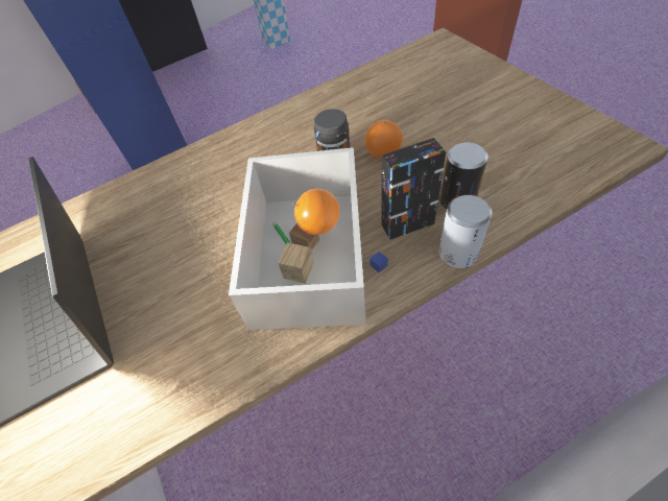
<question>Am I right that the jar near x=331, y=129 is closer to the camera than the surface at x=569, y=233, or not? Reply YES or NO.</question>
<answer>YES</answer>
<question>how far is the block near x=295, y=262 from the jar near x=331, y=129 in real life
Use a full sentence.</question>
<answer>Measured in 3D, the distance from the jar near x=331, y=129 to the block near x=295, y=262 is 28.3 cm.</answer>
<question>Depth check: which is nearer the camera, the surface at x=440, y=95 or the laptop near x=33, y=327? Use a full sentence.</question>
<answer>For the surface at x=440, y=95 versus the laptop near x=33, y=327, closer to the camera is the laptop near x=33, y=327.</answer>
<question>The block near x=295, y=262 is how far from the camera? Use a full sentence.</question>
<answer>From the viewpoint of this photo, the block near x=295, y=262 is 71.6 cm away.</answer>
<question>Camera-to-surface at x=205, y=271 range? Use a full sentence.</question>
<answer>Relative to the camera, the surface at x=205, y=271 sits at a depth of 78.7 cm.</answer>
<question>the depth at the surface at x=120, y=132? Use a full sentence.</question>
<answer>The camera sees the surface at x=120, y=132 at a depth of 173.8 cm.</answer>
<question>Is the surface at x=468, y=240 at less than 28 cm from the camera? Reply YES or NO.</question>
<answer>NO</answer>
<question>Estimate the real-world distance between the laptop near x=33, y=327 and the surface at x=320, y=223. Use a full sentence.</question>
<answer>Measured in 3D, the distance from the laptop near x=33, y=327 to the surface at x=320, y=223 is 56.5 cm.</answer>
